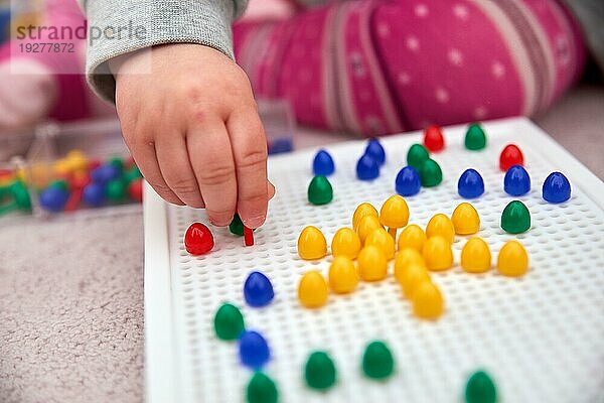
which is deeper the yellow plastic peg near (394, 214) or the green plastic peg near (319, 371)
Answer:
yellow plastic peg
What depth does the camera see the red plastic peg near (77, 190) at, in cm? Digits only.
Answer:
60.6
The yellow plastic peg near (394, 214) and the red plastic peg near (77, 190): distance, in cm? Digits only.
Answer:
21.8
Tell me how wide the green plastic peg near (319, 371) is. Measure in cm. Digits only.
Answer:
1.0
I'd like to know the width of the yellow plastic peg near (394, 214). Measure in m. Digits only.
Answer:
0.011
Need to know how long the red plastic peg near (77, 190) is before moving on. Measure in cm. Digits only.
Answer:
2.1
